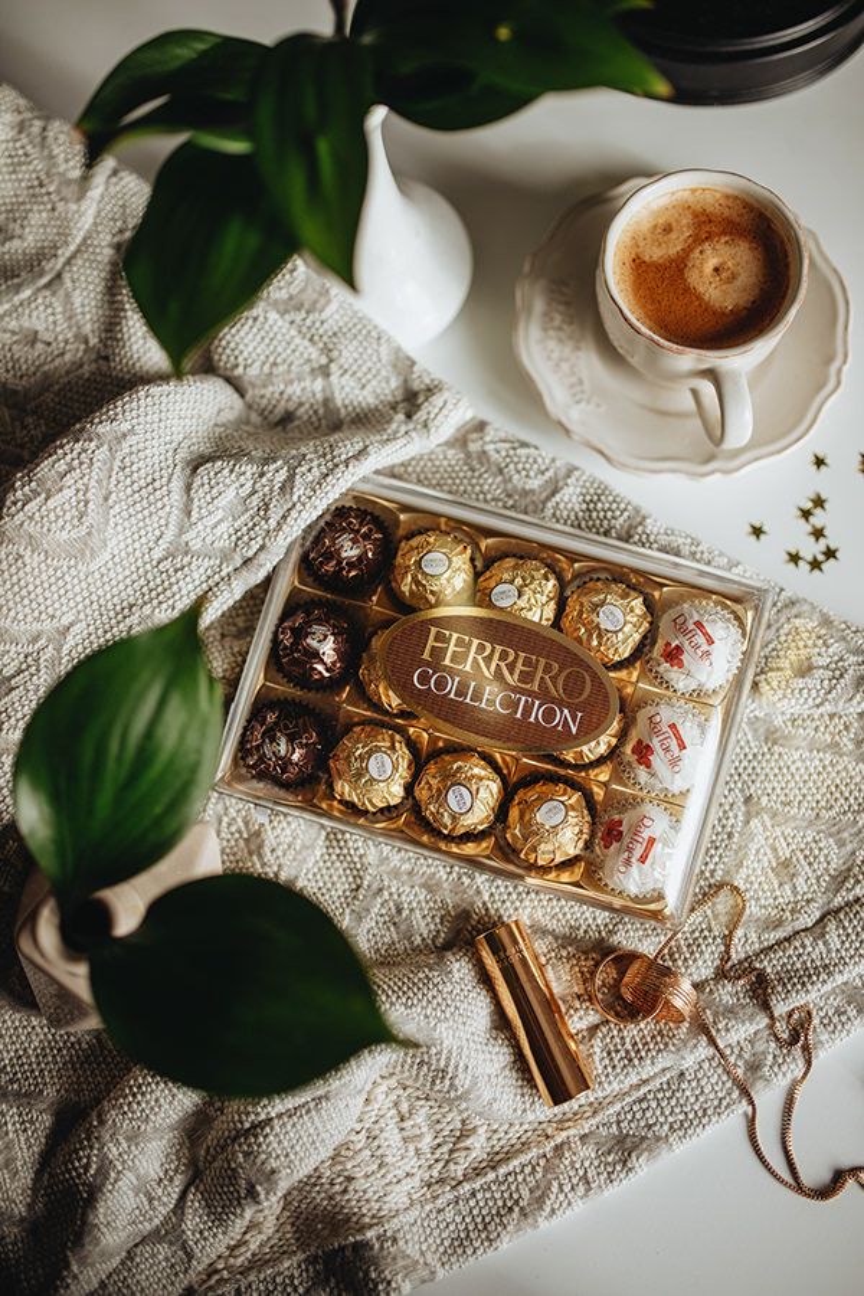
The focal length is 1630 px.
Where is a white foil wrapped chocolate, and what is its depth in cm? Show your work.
Location: (696, 647)
Edges: (670, 687), (723, 605)
Size in the image = sqrt((723 - 670)^2 + (687 - 605)^2) = 98 px
Physical size: about 4.0 cm
Distance from the camera = focal length * physical size / size in the image = 1630 * 4.0 / 98 = 66.5 cm
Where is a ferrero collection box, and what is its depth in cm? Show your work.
Location: (498, 694)
Edges: (252, 642), (727, 746)
Size in the image = sqrt((727 - 252)^2 + (746 - 642)^2) = 486 px
Physical size: about 20.3 cm
Distance from the camera = focal length * physical size / size in the image = 1630 * 20.3 / 486 = 68.1 cm
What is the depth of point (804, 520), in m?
0.71
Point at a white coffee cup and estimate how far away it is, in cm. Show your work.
Location: (694, 360)
Edges: (694, 170), (717, 447)
Size in the image = sqrt((717 - 694)^2 + (447 - 170)^2) = 278 px
Physical size: about 11.1 cm
Distance from the camera = focal length * physical size / size in the image = 1630 * 11.1 / 278 = 65.1 cm
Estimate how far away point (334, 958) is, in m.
0.49
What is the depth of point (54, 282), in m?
0.69
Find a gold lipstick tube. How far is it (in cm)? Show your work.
Location: (533, 1013)
Edges: (496, 928), (572, 1098)
Size in the image = sqrt((572 - 496)^2 + (1098 - 928)^2) = 186 px
Physical size: about 7.8 cm
Distance from the camera = focal length * physical size / size in the image = 1630 * 7.8 / 186 = 68.4 cm
